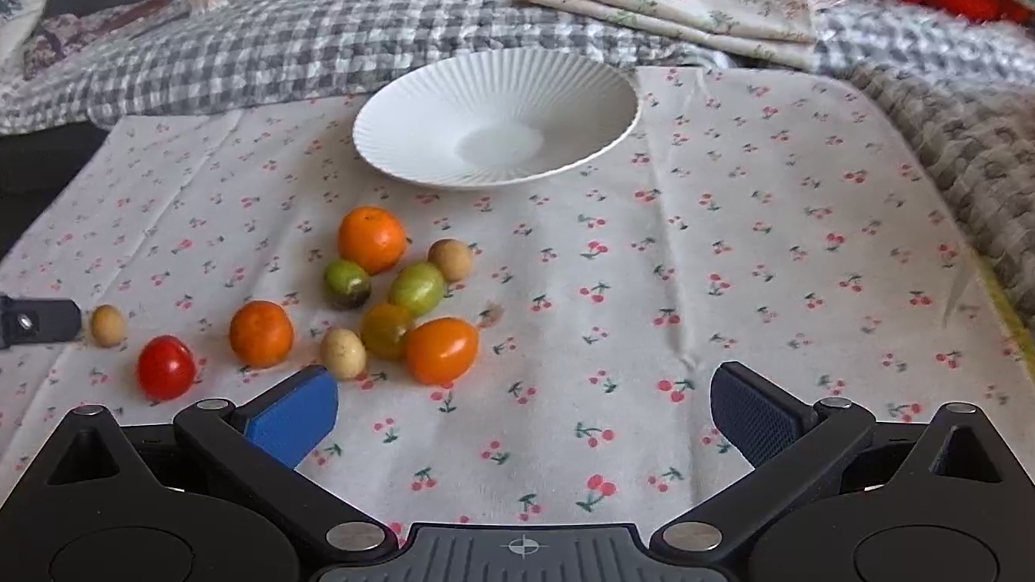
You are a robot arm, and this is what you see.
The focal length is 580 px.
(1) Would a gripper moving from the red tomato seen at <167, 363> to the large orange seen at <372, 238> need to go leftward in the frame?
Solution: no
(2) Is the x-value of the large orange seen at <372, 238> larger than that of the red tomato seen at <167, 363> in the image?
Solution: yes
